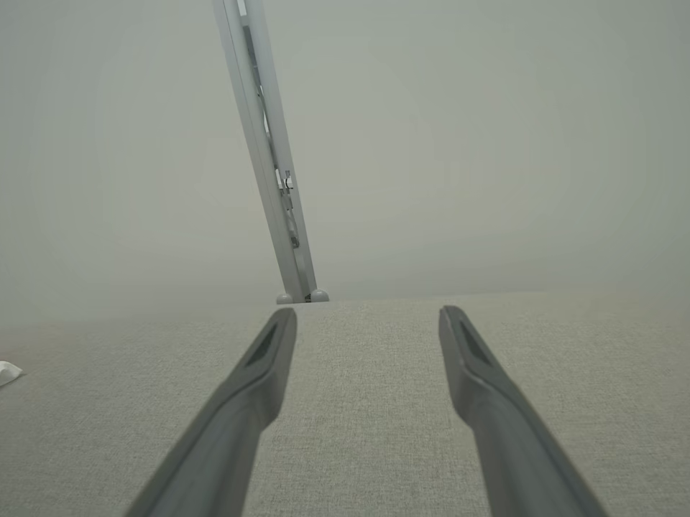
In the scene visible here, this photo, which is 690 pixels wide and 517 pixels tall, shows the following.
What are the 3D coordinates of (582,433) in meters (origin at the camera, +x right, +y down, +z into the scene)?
(0.175, 0.129, 0.239)

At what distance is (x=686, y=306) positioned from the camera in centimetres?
66.5

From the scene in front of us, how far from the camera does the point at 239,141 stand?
688 mm

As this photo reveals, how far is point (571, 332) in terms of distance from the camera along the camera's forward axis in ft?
1.160

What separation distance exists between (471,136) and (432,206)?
0.139m

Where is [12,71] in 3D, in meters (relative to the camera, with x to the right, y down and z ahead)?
(-0.630, -0.355, 0.693)

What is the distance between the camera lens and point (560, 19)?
0.538m

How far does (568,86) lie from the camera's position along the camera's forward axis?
1.868ft

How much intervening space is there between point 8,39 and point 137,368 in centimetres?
71.2

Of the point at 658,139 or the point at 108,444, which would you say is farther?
the point at 658,139

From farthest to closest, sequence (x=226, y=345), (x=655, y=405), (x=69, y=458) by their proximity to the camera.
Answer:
(x=226, y=345) > (x=69, y=458) > (x=655, y=405)

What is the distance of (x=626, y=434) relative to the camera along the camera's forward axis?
0.234 m

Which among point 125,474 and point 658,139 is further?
point 658,139

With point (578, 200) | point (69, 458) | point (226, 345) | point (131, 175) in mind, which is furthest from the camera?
point (131, 175)

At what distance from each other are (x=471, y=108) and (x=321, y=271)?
0.426 meters

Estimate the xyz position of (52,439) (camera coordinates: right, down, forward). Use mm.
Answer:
(-255, 158, 299)

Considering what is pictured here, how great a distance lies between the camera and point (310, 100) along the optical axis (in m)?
0.650

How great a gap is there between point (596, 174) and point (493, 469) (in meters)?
0.710

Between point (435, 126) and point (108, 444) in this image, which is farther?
point (435, 126)

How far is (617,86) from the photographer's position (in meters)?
0.555

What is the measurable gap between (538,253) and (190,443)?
2.444 ft

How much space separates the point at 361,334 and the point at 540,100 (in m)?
0.499

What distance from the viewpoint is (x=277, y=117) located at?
2.201ft
